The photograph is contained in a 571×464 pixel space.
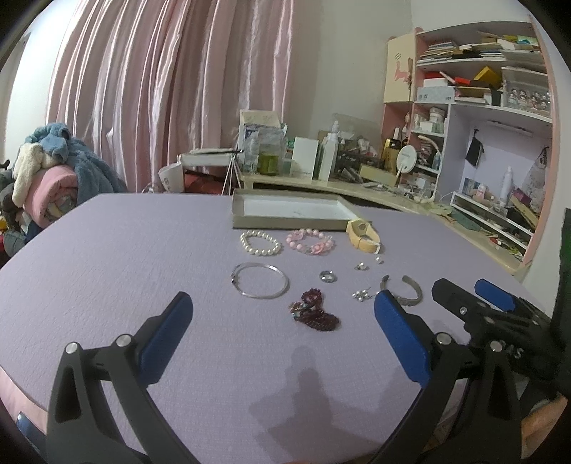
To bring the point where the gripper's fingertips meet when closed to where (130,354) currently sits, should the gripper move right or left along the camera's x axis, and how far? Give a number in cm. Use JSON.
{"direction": "left", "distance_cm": 5.4}

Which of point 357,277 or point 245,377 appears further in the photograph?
point 357,277

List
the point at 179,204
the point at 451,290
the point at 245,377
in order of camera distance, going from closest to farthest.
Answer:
the point at 451,290 < the point at 245,377 < the point at 179,204

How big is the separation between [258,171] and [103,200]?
2.093ft

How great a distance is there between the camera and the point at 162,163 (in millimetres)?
1028

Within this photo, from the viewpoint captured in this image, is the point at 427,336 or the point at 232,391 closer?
the point at 427,336

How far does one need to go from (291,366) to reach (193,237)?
0.879 feet

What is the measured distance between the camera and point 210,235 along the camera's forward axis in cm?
36.5

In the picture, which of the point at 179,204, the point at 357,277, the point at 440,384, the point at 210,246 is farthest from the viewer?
the point at 179,204

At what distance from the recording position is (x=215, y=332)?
0.19 m

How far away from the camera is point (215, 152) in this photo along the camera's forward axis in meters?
0.84

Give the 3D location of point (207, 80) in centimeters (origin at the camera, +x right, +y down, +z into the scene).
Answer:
(-39.6, -78.8, 87.7)

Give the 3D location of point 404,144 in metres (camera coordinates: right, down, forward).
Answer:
(0.706, -0.528, 1.084)

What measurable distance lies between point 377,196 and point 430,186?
16.31 inches

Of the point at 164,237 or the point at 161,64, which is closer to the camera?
the point at 164,237

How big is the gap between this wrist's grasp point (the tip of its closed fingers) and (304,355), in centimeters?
9.3

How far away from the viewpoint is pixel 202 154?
31.58 inches

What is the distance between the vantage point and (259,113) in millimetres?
953

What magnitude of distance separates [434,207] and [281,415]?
105.8 centimetres

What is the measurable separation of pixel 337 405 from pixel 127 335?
0.523 feet

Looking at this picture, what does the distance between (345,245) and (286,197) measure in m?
0.25

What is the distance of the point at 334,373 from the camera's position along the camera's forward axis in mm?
162

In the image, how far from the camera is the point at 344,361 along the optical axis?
174mm

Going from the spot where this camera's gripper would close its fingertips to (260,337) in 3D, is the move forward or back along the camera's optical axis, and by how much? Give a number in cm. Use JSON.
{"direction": "forward", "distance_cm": 6.3}

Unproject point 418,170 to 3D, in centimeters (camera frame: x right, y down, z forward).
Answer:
(76.3, -35.8, 104.9)

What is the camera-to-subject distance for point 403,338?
0.07 m

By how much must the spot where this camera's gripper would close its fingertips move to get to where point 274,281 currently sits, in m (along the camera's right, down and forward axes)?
(-0.013, 0.026, 0.145)
